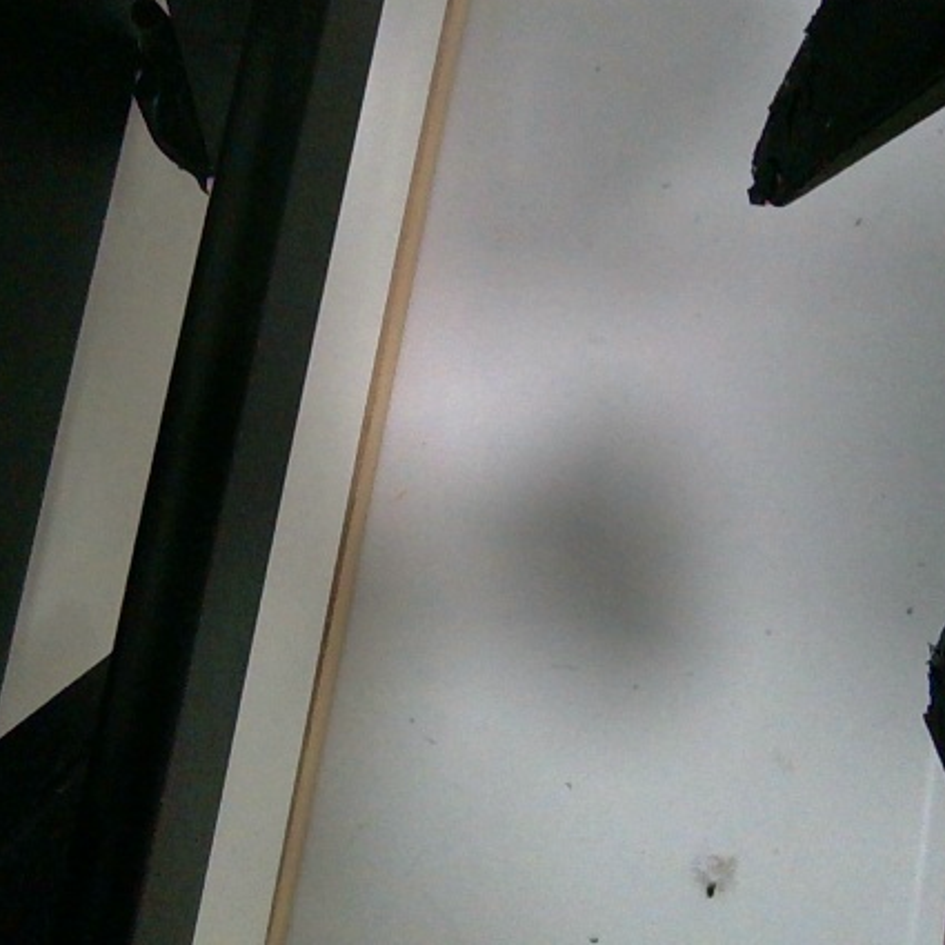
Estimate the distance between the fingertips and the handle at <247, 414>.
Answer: 0.049 meters
